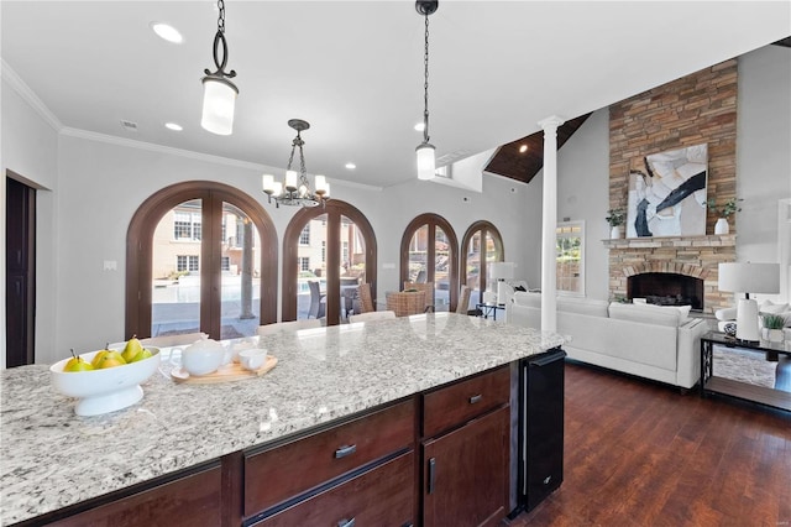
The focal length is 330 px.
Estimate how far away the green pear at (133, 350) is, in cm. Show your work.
Edges: (123, 358), (140, 342)
Physical size ~ 7.3 cm
Size in pixels = sqrt((140 - 123)**2 + (358 - 342)**2) = 23 px
Depth = focal length * physical size / size in pixels = 330 * 7.3 / 23 = 104.7 cm
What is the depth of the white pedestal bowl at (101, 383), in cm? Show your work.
Edges: (50, 379), (159, 365)
Physical size ~ 30.9 cm
Size in pixels = sqrt((159 - 50)**2 + (379 - 365)**2) = 110 px
Depth = focal length * physical size / size in pixels = 330 * 30.9 / 110 = 92.7 cm
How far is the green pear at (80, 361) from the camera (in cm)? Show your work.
Edges: (63, 367), (93, 367)
Physical size ~ 8.4 cm
Size in pixels = 93 - 63 = 30 px
Depth = focal length * physical size / size in pixels = 330 * 8.4 / 30 = 92.4 cm
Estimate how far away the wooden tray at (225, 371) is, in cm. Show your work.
Edges: (171, 379), (276, 365)
Physical size ~ 39.1 cm
Size in pixels = sqrt((276 - 171)**2 + (379 - 365)**2) = 106 px
Depth = focal length * physical size / size in pixels = 330 * 39.1 / 106 = 121.7 cm
